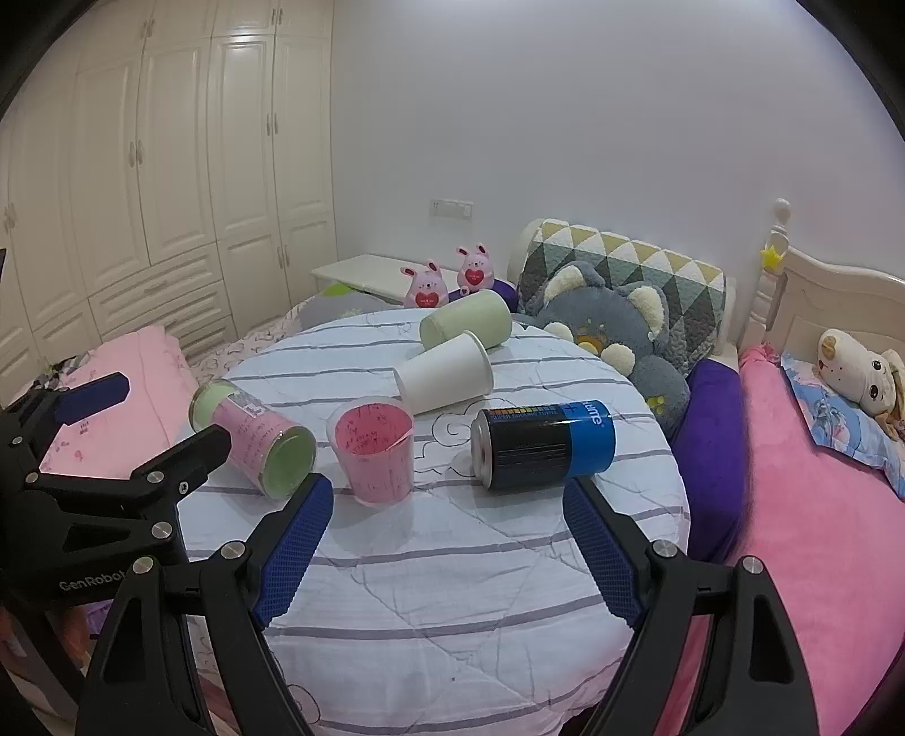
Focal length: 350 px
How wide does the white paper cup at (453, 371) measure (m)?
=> 0.060
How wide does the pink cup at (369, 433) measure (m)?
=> 0.057
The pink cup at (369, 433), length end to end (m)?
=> 0.086
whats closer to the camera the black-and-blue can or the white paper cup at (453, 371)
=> black-and-blue can
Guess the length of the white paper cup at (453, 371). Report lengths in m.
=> 0.092
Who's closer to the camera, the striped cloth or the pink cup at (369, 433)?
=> striped cloth
